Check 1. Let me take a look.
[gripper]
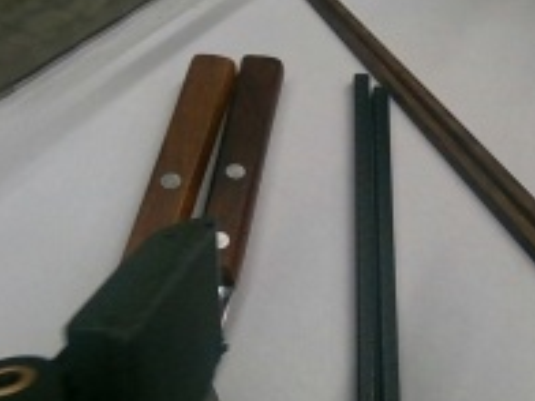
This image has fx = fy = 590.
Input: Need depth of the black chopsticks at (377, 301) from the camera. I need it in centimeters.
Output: Approximately 16.5 centimeters.
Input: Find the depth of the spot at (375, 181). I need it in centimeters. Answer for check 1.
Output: The camera is 19.6 centimeters from the spot at (375, 181).
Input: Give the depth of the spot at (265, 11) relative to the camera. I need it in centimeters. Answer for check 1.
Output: That's 26.2 centimeters.
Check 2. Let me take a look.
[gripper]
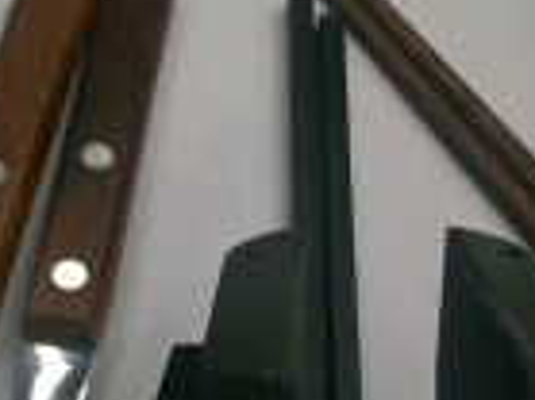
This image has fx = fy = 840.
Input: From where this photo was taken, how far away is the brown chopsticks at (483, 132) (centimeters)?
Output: 18.5 centimeters.
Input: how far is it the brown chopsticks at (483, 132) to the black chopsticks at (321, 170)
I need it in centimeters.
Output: Around 3.9 centimeters.
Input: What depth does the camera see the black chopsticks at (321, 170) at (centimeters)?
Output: 17.5 centimeters or so.
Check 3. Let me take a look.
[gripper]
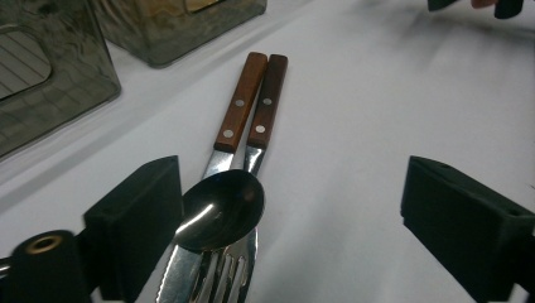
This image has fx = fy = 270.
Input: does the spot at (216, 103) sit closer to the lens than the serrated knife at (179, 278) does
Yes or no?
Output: No.
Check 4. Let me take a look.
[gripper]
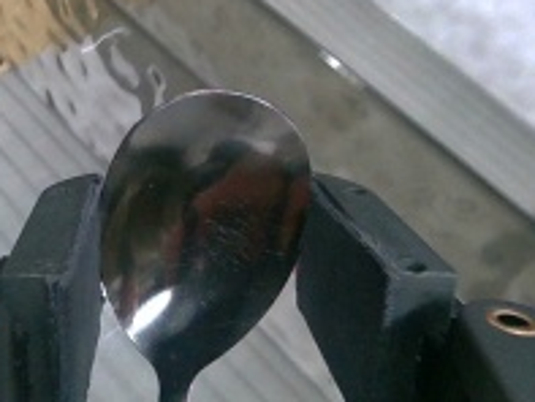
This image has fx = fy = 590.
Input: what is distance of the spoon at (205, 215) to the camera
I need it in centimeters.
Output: Looks like 9.3 centimeters.
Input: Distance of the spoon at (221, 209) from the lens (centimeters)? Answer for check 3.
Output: It's roughly 12.5 centimeters from the lens.
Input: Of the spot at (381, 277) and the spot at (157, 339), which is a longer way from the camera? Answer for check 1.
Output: I'd go with the spot at (381, 277).
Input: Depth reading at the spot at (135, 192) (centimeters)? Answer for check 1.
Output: Roughly 19.2 centimeters from the viewpoint.
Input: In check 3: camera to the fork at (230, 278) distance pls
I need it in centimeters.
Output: Maybe 12.0 centimeters.
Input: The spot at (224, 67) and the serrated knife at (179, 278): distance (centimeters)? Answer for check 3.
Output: Close to 16.3 centimeters.
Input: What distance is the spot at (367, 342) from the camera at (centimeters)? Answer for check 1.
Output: 15.7 centimeters from the camera.
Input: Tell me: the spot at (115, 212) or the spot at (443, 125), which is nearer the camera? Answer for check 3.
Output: The spot at (115, 212), by the look of it.
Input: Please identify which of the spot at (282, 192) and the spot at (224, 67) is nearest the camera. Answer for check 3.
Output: The nearer one is the spot at (282, 192).
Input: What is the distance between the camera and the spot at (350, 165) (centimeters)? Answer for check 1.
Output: It's about 20.3 centimeters away.
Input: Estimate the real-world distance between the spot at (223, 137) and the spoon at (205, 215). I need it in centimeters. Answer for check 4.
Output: approx 1.3 centimeters
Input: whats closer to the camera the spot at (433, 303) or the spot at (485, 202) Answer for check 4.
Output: the spot at (433, 303)
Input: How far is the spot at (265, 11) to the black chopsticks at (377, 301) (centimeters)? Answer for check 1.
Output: Looks like 15.1 centimeters.
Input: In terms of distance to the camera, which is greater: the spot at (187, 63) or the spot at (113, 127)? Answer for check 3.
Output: That's the spot at (187, 63).
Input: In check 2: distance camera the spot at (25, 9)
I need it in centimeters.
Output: It's roughly 17.6 centimeters from the lens.
